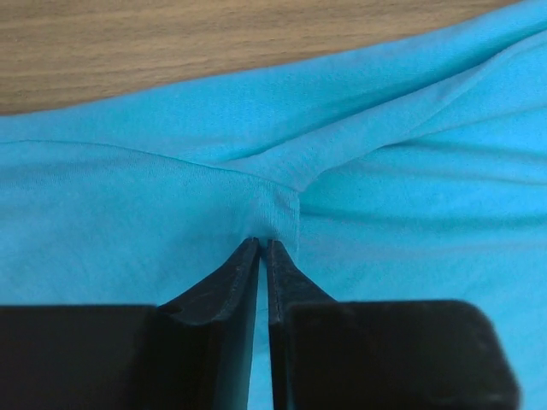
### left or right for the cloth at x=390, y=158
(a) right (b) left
a

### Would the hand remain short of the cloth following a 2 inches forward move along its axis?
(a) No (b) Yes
a

